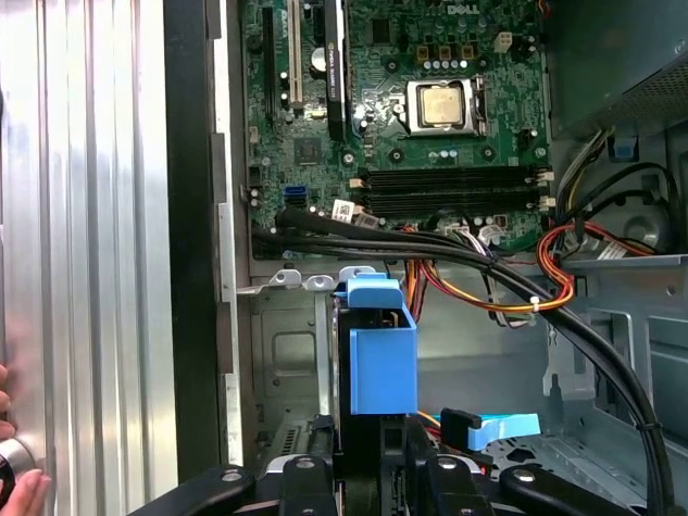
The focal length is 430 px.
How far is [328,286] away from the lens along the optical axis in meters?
0.202

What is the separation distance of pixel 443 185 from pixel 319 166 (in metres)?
0.100

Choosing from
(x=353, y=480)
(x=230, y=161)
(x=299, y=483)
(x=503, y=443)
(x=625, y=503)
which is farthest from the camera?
(x=503, y=443)

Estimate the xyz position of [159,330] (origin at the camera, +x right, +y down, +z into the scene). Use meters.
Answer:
(-0.153, 0.060, 0.353)

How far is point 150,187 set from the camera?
358mm

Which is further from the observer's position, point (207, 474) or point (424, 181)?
point (424, 181)

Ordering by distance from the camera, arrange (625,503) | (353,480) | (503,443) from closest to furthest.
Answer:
(353,480) → (625,503) → (503,443)

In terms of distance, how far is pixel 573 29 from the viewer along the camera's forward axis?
12.65 inches

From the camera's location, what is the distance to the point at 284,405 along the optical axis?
0.348 meters

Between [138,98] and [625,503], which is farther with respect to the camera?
[138,98]

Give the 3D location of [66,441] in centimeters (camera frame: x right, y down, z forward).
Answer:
(-23.0, 15.3, 35.2)

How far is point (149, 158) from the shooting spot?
0.359 meters

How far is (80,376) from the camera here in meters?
0.354

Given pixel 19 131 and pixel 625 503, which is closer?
pixel 625 503

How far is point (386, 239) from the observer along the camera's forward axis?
0.276 metres

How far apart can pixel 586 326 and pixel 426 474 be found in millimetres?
191

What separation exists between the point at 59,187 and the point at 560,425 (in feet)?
1.502

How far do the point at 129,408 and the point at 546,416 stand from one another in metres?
0.346

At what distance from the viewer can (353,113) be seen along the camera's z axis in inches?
13.64

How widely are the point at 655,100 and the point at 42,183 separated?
0.469 metres

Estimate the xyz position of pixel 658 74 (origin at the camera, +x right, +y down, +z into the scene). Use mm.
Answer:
(179, -105, 243)

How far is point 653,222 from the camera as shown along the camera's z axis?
0.354m
